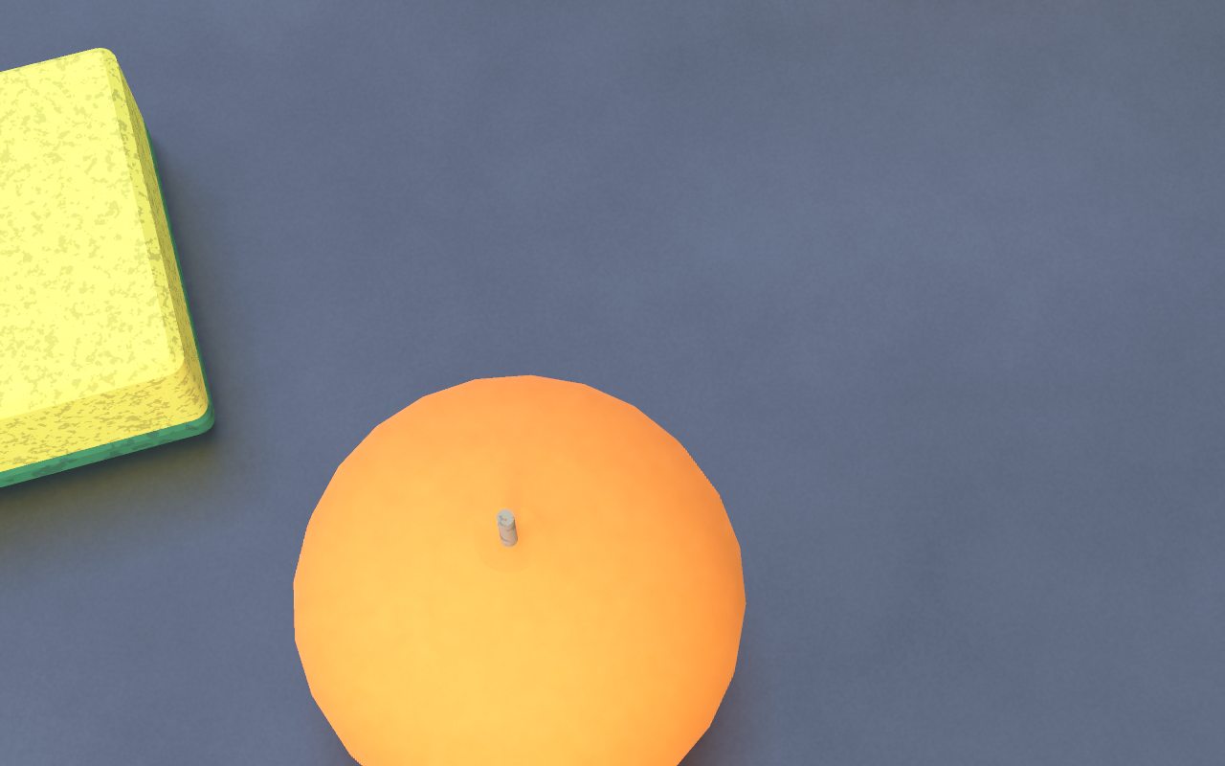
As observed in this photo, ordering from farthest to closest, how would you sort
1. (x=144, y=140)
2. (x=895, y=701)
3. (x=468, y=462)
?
(x=144, y=140) → (x=895, y=701) → (x=468, y=462)

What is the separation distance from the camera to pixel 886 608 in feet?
1.216

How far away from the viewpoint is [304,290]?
1.292ft

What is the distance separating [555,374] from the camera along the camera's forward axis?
387 mm

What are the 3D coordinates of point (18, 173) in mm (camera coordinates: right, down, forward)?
(-103, -36, 368)

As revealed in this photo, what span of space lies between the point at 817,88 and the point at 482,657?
15.4 cm

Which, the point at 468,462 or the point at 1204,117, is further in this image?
the point at 1204,117

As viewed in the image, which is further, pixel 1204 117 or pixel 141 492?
pixel 1204 117

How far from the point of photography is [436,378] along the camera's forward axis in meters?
0.387

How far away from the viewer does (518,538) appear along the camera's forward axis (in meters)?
0.307

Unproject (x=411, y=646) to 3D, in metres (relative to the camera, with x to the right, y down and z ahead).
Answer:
(-0.029, 0.038, 0.306)

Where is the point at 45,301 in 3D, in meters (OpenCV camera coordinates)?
(-0.096, -0.014, 0.359)

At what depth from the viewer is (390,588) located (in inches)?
12.14

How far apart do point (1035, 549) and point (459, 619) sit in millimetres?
120

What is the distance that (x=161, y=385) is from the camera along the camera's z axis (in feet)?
1.177

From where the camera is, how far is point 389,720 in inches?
12.23

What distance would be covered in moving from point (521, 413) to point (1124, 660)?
0.121 m

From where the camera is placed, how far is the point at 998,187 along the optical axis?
401 millimetres

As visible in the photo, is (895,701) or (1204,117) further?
(1204,117)

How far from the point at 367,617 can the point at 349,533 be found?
14 mm

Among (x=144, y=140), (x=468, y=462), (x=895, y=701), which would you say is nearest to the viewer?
(x=468, y=462)

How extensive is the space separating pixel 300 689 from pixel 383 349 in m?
0.065

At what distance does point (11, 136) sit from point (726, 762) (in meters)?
0.165
